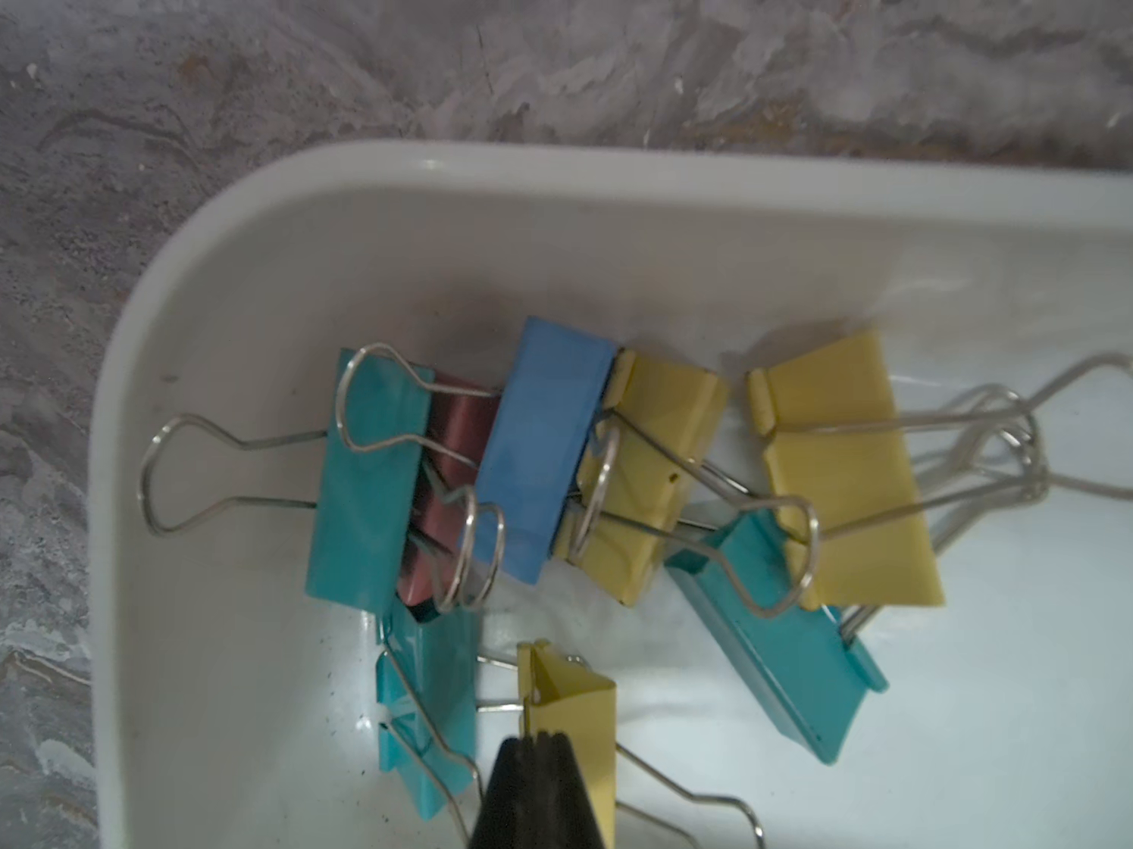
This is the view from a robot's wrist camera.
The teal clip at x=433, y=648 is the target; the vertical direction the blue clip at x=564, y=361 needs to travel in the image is down.
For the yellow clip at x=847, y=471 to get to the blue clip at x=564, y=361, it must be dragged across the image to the left.
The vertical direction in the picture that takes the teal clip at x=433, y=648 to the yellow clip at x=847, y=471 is up.
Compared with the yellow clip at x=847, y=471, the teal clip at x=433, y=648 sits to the left in the photo.
